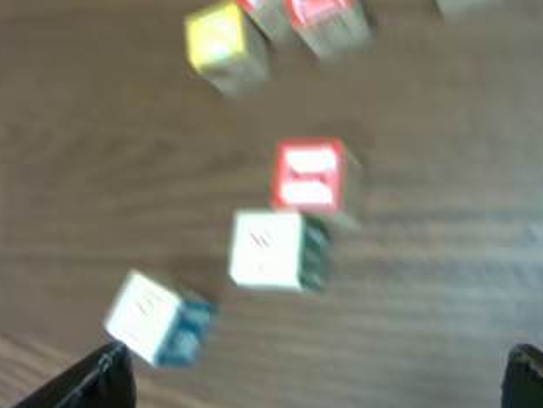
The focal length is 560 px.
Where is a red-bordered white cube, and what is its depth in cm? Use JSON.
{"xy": [317, 170], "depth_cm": 23.6}
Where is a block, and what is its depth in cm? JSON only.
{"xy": [159, 317], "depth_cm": 24.3}
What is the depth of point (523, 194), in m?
0.23
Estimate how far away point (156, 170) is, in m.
0.31
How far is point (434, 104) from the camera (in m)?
0.26
